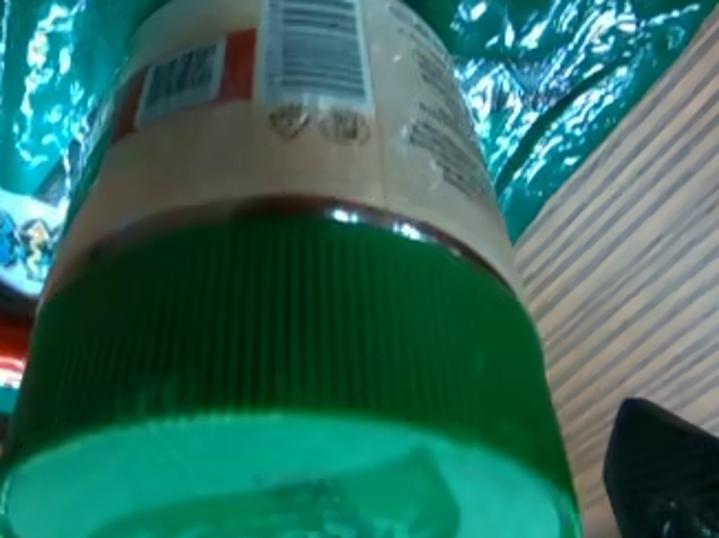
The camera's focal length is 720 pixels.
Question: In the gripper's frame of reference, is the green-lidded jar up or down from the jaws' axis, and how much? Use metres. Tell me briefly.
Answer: Around 0.025 m up, I think.

